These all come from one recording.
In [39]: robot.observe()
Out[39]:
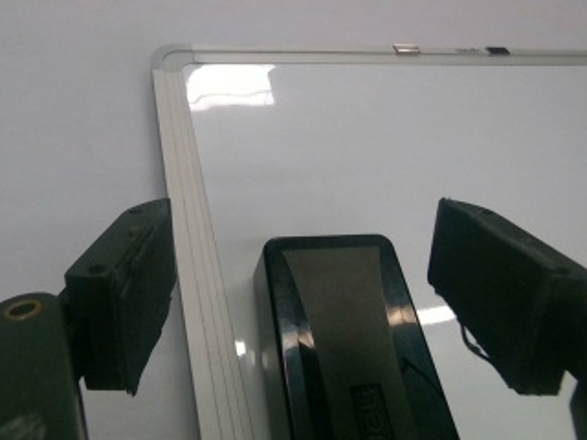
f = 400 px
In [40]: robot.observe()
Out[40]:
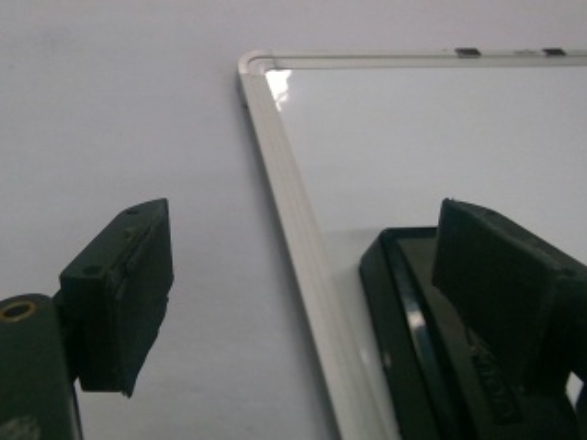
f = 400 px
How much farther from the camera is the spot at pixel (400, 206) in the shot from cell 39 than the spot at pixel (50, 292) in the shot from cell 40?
0.049 meters
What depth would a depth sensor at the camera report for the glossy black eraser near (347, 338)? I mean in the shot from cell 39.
0.124 meters
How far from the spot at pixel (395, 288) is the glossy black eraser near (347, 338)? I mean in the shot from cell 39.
0.026 meters
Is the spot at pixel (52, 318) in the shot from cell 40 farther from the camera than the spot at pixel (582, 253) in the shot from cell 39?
No
